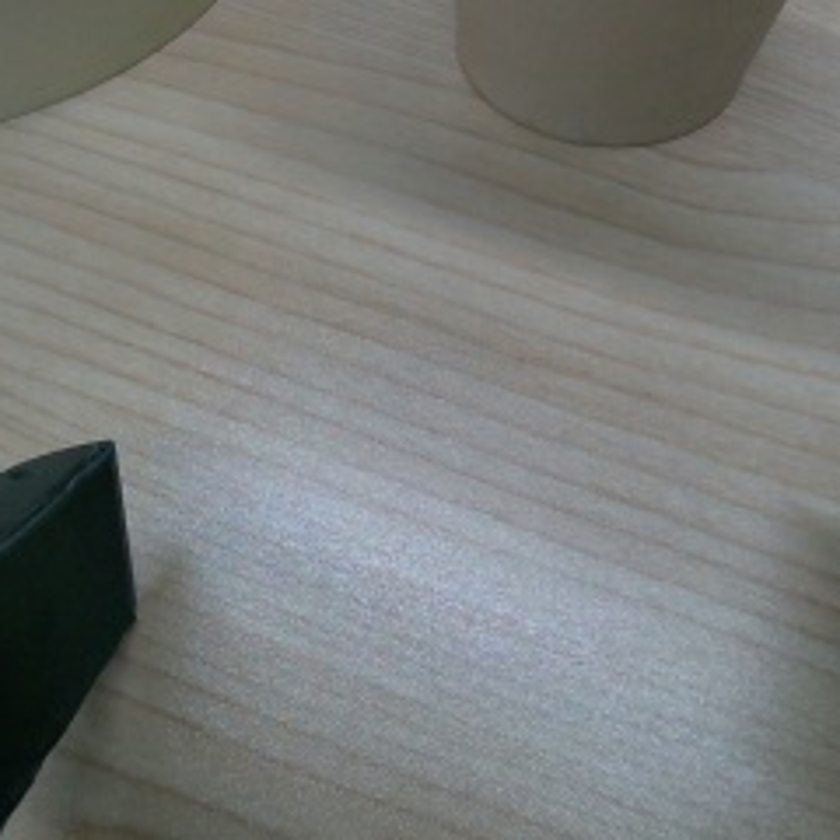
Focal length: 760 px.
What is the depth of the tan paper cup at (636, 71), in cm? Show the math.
Actual size ≈ 4.7 cm
Edge pixels: (467, 71), (743, 71)
Apparent size = 743 - 467 = 276 px
Depth = focal length × actual size / apparent size = 760 × 4.7 / 276 = 12.9 cm
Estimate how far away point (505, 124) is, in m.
0.137
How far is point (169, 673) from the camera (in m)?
0.095
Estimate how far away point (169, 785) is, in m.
0.090
